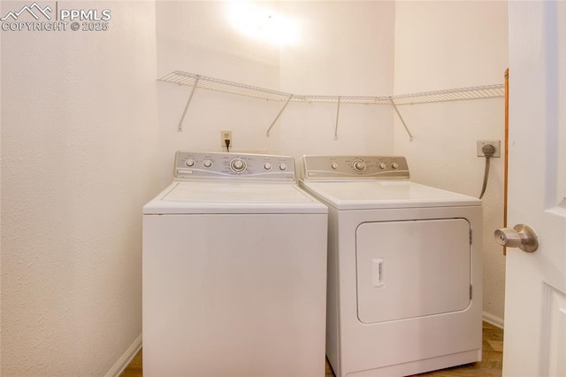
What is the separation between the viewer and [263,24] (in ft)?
6.48

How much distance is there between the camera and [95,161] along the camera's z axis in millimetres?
1071

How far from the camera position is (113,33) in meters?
1.19

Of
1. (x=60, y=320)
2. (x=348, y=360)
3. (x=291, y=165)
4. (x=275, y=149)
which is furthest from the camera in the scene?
(x=275, y=149)

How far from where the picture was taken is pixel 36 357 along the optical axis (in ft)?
2.68

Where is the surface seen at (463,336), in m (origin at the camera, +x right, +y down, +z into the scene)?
(0.85, 0.70, 1.20)

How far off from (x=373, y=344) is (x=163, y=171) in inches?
60.9

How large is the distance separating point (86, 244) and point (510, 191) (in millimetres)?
1400

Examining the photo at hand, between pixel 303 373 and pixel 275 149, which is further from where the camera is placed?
pixel 275 149

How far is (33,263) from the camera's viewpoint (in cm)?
80

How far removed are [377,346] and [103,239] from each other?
1.28 m

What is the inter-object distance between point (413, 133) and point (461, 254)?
3.83 feet

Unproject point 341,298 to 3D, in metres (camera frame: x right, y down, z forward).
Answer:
(0.25, 0.46, 1.07)

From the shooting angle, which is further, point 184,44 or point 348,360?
point 184,44

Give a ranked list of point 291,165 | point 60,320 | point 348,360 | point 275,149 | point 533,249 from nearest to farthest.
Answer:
point 533,249 → point 60,320 → point 348,360 → point 291,165 → point 275,149

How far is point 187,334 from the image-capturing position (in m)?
0.94

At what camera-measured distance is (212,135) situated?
184 centimetres

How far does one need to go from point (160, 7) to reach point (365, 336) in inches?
87.1

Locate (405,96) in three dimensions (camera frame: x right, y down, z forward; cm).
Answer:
(93, -70, 193)

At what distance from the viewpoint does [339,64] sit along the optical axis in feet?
6.90

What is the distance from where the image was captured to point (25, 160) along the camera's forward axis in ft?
2.56

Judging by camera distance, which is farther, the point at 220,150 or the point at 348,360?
the point at 220,150

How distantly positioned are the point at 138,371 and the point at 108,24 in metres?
1.63
